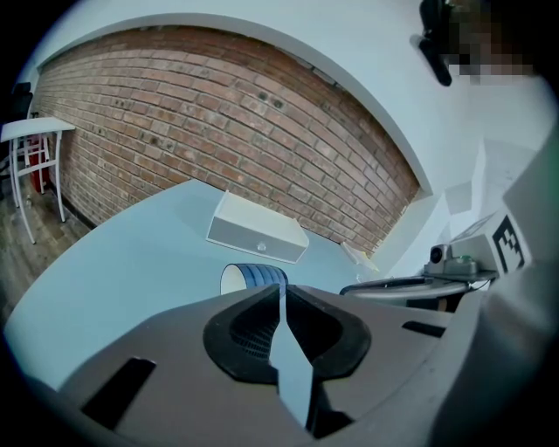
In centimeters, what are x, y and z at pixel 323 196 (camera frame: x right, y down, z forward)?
(20.9, -12.5, 62.8)

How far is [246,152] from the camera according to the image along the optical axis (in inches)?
19.47

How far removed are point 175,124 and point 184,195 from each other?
0.352 meters

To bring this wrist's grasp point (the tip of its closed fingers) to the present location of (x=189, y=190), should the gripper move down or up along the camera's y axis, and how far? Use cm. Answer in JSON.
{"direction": "up", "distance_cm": 16.2}

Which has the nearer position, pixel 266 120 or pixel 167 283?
pixel 167 283

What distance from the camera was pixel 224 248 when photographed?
0.276 meters

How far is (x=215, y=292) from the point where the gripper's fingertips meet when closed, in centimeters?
14.7

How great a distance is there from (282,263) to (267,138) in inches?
18.74

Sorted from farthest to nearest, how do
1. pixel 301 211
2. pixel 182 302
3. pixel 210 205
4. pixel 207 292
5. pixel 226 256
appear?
pixel 301 211 > pixel 210 205 > pixel 226 256 > pixel 207 292 > pixel 182 302

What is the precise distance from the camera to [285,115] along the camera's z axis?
1.472 ft

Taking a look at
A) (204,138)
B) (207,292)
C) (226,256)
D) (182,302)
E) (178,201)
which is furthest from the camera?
(204,138)

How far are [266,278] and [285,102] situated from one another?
2.016 feet

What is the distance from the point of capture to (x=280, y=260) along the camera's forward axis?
340 mm

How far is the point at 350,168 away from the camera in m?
0.578

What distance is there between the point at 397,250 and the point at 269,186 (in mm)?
924

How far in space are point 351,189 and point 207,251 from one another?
68.3 centimetres

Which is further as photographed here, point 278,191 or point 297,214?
point 297,214

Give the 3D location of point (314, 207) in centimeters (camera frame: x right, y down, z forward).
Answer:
(16.3, -7.4, 64.4)

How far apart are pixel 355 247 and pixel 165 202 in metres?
0.988

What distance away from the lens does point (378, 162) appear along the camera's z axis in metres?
0.579

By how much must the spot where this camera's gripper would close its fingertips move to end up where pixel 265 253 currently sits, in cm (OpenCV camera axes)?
(-4.8, 2.4, 20.7)

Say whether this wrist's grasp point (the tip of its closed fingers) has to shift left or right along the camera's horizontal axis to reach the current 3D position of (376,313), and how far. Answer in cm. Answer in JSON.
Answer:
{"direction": "right", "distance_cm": 3.6}

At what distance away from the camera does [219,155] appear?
483 millimetres

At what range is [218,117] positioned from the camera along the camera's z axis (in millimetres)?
414

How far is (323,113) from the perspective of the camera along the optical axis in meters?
0.456

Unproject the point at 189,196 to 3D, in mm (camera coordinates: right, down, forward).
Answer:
(-294, -81, 368)
